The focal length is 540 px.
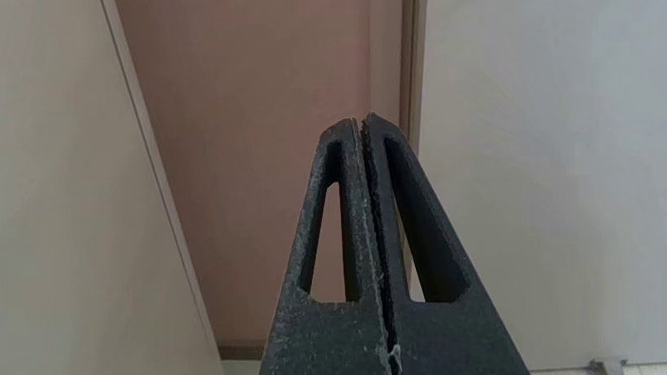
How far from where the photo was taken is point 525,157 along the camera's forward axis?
62.0cm

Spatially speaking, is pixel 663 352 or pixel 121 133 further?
pixel 663 352

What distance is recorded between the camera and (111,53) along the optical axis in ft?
1.435

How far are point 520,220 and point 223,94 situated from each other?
1.295ft

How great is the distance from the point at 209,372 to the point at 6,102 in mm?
457

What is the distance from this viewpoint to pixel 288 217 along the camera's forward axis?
76.2 cm

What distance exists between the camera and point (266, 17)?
57.9 cm

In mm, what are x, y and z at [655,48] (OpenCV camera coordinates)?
(316, -137, 536)

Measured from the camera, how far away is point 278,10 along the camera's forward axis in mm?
574

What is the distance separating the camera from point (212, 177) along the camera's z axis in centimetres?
71.9

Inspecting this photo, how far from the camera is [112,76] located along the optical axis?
439 mm

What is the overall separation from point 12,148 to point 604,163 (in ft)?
1.928

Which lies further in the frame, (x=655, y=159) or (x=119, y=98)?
(x=655, y=159)

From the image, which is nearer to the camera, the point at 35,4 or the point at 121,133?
the point at 35,4

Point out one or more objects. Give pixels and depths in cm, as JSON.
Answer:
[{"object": "small door stop", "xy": [604, 367], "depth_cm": 85.0}]

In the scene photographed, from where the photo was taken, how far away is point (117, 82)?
449mm

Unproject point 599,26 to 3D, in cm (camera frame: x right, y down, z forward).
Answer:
(25.4, -15.5, 52.0)

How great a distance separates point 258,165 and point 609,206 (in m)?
0.436
